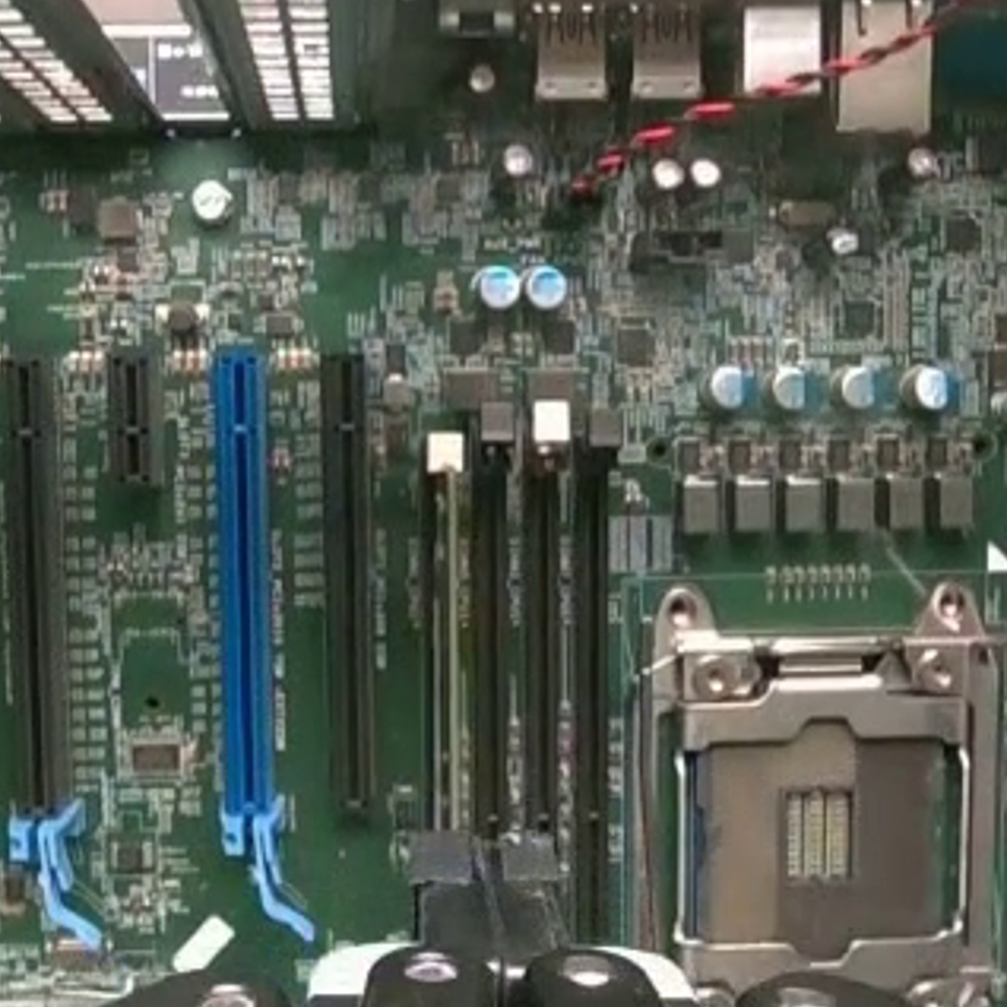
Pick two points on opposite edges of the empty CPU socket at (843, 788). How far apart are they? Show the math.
Real size: about 6.6 cm
Edges: (685, 788), (995, 788)
Size in pixels = 995 - 685 = 310 px
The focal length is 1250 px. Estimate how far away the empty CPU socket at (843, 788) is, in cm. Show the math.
Depth = focal length * real size / size in pixels = 1250 * 6.6 / 310 = 26.6 cm
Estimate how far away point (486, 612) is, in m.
0.251
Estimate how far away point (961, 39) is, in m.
0.239
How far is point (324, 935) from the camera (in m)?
0.256
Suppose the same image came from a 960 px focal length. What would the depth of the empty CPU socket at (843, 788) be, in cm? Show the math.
Depth = focal length * real size / size in pixels = 960 * 6.6 / 310 = 20.4 cm
